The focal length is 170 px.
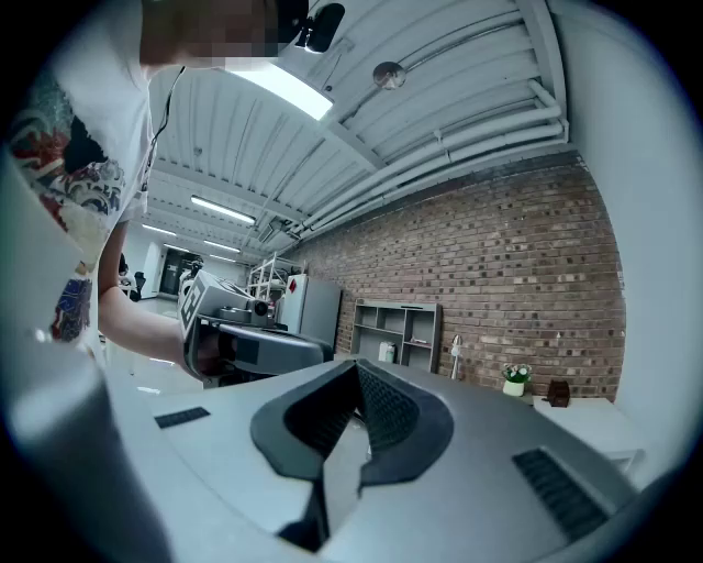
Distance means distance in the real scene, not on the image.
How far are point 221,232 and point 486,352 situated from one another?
5.977 metres

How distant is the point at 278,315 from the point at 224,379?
2.426m

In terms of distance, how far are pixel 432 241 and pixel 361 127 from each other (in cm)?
134.5

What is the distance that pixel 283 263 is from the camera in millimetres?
3047

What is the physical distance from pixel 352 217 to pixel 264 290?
2232 mm

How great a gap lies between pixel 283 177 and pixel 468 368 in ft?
10.208

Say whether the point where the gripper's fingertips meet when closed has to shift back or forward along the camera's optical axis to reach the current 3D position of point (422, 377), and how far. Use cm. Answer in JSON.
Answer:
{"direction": "back", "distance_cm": 2.7}

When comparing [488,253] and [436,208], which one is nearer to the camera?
[488,253]

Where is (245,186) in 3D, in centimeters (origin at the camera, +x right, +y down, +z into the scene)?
(-192.7, -165.4, 236.3)

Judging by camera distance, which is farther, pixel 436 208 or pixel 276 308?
pixel 276 308

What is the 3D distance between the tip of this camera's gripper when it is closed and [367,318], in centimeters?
169.2

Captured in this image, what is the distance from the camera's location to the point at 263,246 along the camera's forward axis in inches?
175.58

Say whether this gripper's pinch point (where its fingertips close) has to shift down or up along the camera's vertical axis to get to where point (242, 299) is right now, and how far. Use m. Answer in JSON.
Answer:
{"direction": "up", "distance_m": 0.030}

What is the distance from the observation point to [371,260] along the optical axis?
197.6 centimetres

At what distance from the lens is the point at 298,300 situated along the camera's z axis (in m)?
1.848

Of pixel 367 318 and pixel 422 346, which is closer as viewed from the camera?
pixel 422 346

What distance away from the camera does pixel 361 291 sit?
1990mm

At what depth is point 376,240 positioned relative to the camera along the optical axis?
1.993 m

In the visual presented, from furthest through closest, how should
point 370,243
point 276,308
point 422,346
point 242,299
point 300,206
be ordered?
point 300,206, point 276,308, point 370,243, point 422,346, point 242,299

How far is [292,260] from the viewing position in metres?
4.034

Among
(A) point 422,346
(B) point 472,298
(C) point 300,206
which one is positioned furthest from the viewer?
(C) point 300,206

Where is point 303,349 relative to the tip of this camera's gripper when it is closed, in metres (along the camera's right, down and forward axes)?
(-0.031, -0.003, 0.008)

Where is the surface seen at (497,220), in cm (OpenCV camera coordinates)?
(111.5, -47.6, 103.2)

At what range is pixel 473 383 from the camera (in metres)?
0.938

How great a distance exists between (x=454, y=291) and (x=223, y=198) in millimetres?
4187

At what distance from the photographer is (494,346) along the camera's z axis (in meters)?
0.906

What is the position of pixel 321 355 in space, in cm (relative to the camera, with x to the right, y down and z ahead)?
(-2.5, 5.5, 11.5)
